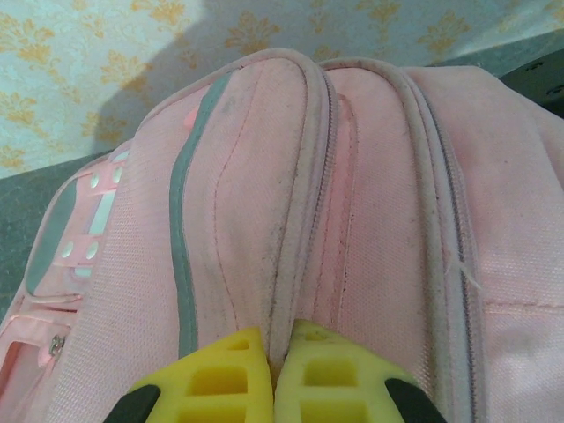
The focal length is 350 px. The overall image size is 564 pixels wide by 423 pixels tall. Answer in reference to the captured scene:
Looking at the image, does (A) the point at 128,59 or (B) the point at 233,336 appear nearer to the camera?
(B) the point at 233,336

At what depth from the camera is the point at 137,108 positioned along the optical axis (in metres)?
0.424

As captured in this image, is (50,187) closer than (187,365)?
No

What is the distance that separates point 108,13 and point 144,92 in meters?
0.093

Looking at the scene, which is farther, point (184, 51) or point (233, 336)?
point (184, 51)

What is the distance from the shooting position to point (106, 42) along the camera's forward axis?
34.8cm

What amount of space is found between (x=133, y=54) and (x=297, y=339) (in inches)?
14.93

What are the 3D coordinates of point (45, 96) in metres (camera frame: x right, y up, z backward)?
(-0.263, 0.131, -0.389)

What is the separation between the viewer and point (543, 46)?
1.349 feet

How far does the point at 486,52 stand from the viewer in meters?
0.422

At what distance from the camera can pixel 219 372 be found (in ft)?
0.235

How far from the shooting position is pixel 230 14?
0.344m

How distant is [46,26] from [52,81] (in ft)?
0.211

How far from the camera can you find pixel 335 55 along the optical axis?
0.405 metres

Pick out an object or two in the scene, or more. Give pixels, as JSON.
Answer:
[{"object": "pink student bag", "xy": [371, 219]}]

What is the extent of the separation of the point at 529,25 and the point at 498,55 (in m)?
0.044

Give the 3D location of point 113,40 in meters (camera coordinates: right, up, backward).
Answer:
(-0.167, 0.174, -0.348)

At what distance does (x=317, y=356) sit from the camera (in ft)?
0.234
